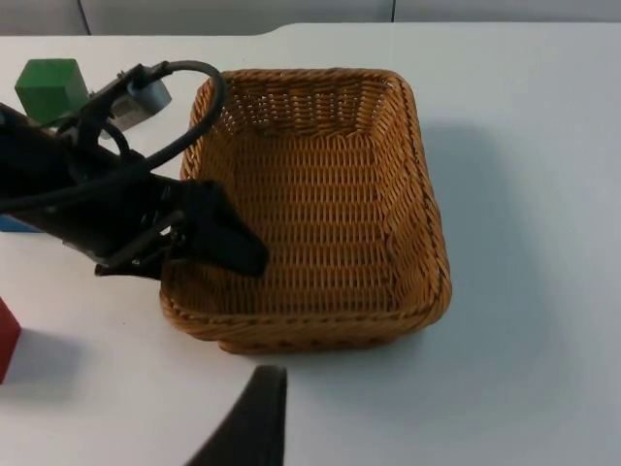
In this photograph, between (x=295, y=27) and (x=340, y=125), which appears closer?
(x=340, y=125)

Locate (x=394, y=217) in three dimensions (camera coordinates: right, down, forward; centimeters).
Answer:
(7.3, -2.7, 50.7)

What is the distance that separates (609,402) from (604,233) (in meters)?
0.165

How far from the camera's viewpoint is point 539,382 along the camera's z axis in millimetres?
427

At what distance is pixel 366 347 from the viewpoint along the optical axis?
445 millimetres

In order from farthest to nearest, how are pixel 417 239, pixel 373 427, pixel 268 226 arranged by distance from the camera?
1. pixel 268 226
2. pixel 417 239
3. pixel 373 427

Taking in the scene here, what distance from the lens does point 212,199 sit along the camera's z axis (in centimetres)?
36.5

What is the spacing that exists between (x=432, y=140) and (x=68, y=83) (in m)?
0.371

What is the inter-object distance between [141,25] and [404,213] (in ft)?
1.720

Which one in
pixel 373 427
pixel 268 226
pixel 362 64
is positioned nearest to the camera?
pixel 373 427

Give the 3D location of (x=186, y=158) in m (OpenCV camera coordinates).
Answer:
(-0.102, -0.076, 0.492)

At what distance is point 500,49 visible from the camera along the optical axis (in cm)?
71.4

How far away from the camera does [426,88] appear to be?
664 millimetres

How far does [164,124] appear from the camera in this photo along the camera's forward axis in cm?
62.9

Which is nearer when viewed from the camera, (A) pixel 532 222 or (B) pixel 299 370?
(B) pixel 299 370

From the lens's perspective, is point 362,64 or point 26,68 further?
point 362,64

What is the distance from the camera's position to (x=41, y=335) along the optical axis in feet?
1.506

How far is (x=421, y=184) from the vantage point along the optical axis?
0.469 meters

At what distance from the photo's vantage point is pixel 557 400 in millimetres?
418

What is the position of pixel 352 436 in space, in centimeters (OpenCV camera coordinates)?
(2.9, 12.7, 40.2)

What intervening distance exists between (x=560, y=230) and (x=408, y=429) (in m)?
0.238

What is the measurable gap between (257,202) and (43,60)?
285 millimetres

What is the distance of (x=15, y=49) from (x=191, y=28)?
22.4 centimetres
